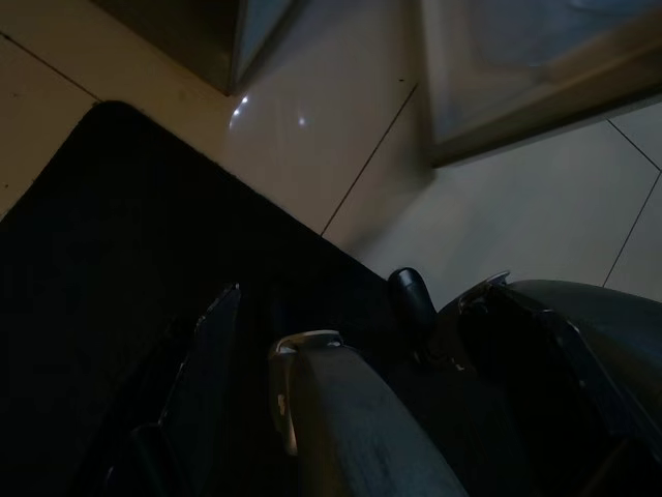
Measure the surface at (430, 187) to the surface at (435, 185), straight line. Round it.

0.01 m

I want to know how far the surface at (535, 317) is from the camera.
A. 0.22 m
B. 0.14 m
C. 0.35 m
D. 0.09 m

D

Give me the range from the camera to the surface at (430, 187).
A. 0.45 m
B. 0.76 m

B

Estimate the real-world distance between the surface at (229, 305) and the surface at (93, 95).
A. 1.12 m
B. 0.65 m
C. 1.93 m
D. 3.32 m

B

distance from camera to the surface at (259, 55)?
A. 0.66 m
B. 1.35 m
C. 2.73 m

A

So how far is the surface at (259, 55) from the surface at (535, 317)?
A. 0.68 m
B. 0.41 m
C. 1.13 m

A

Distance from camera: which is greater, the surface at (229, 305) or the surface at (93, 95)?
A. the surface at (93, 95)
B. the surface at (229, 305)

A

What is the distance between the camera and the surface at (249, 94)?
A. 0.66 m
B. 0.31 m
C. 0.07 m
D. 0.14 m

A

